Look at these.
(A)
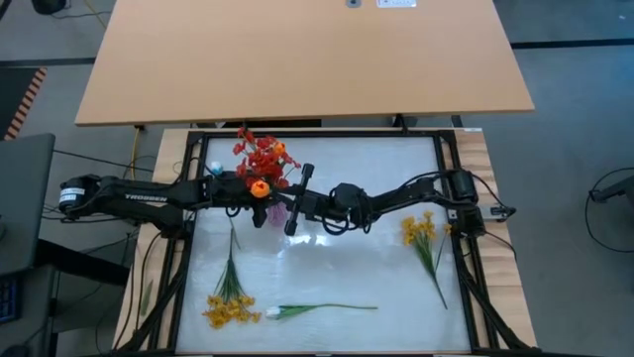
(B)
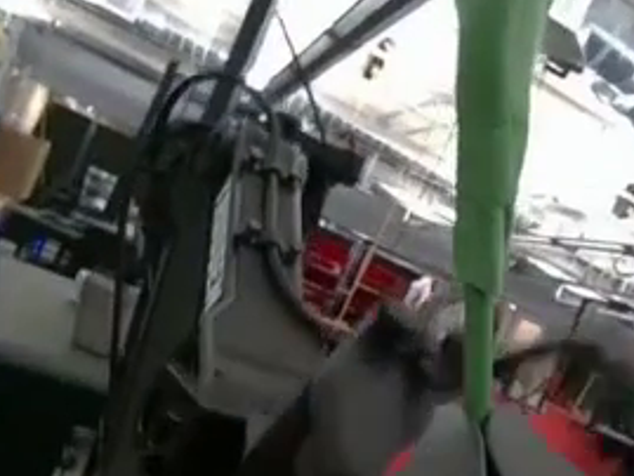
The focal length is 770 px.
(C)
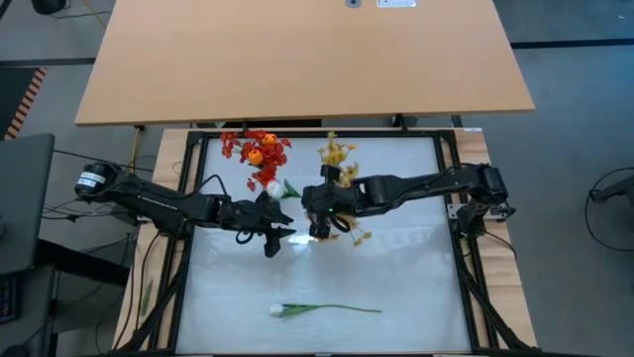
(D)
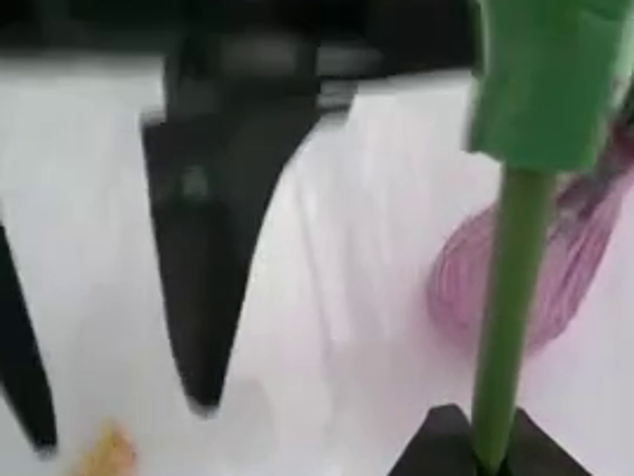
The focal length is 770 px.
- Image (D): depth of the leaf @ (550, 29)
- Close to 2.7 inches.
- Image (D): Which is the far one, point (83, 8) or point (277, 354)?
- The more distant is point (277, 354).
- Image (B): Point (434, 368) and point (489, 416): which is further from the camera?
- I'd go with point (434, 368).
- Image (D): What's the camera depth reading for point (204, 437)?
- I'd say 12.2 inches.
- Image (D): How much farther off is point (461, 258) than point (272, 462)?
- Depth difference is 2.4 inches.
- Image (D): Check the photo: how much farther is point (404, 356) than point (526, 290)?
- 10.4 inches more distance.
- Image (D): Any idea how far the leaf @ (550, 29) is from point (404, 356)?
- Around 11.3 inches, point to point.
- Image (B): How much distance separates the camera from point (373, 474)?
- It's roughly 8.0 inches from the lens.
